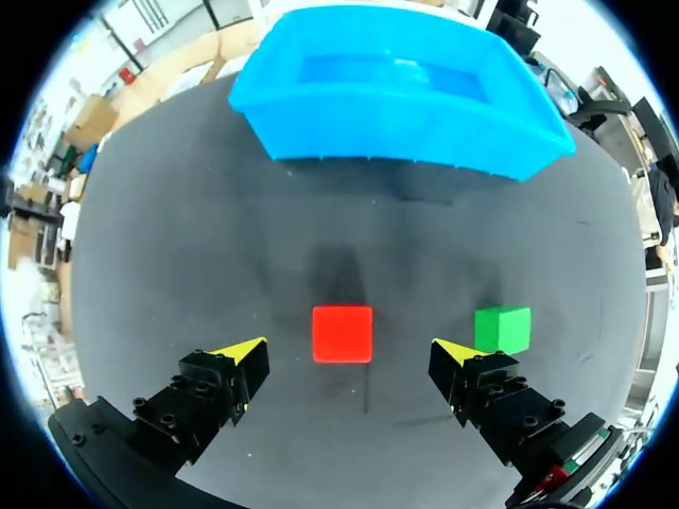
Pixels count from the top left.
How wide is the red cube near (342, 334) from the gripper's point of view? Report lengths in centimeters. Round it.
3
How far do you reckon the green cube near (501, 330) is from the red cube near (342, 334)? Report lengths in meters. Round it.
0.10
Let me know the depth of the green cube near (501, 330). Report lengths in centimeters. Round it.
11
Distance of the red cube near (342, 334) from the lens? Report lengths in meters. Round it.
0.11
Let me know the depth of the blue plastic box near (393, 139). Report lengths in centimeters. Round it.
13
